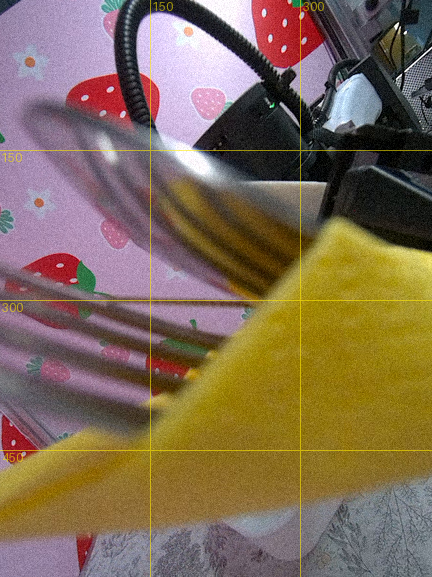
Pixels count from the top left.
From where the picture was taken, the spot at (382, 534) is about 34.2 centimetres away.
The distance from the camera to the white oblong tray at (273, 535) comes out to 34.7 centimetres.
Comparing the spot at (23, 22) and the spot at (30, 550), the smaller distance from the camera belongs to the spot at (30, 550).
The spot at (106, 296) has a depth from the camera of 72.6 centimetres.
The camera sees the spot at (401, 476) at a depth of 6.4 centimetres.
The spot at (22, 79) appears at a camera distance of 66.3 centimetres.
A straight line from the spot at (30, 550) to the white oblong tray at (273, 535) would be 47.4 centimetres long.
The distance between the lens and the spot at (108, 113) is 68.3 centimetres.
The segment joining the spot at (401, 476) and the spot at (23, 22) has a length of 87.9 centimetres.
